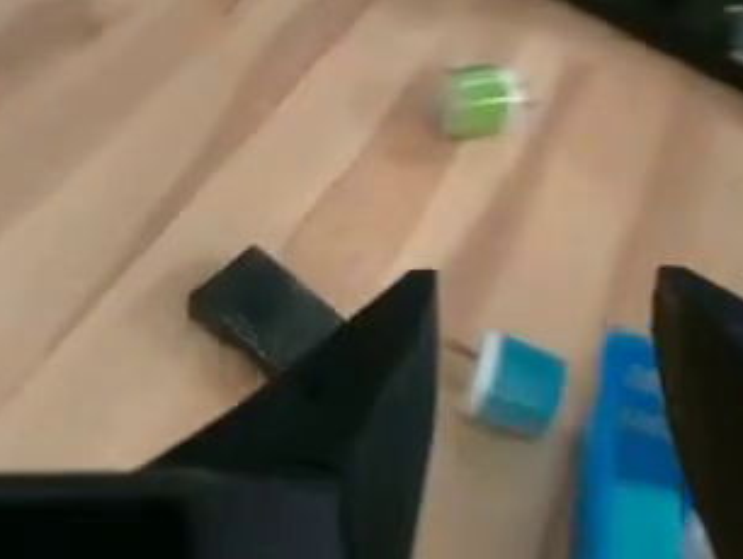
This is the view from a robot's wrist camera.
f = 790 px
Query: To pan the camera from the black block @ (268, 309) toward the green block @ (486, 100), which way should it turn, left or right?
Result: right
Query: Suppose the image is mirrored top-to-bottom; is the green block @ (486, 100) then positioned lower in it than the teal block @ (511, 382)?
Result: yes
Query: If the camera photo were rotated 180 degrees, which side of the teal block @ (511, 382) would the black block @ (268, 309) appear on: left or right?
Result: right
